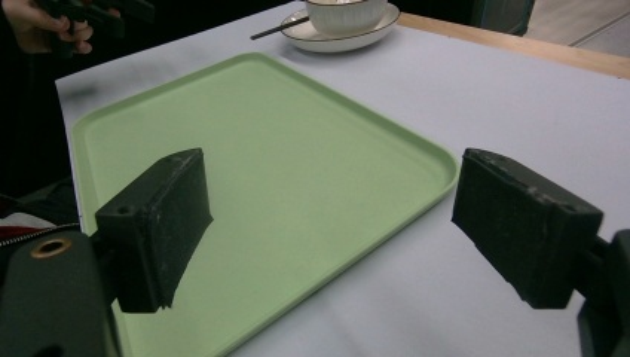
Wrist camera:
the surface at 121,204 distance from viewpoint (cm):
7.2
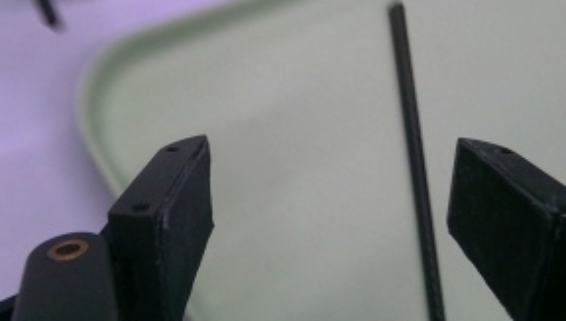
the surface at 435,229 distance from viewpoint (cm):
17.6
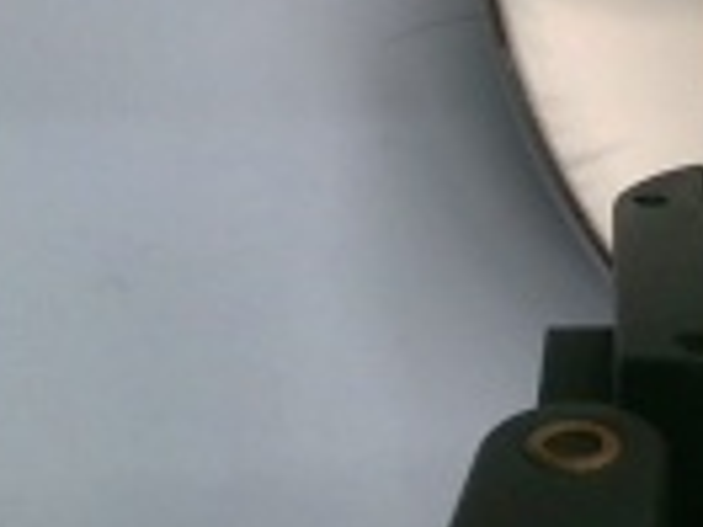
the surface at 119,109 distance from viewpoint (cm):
18.5
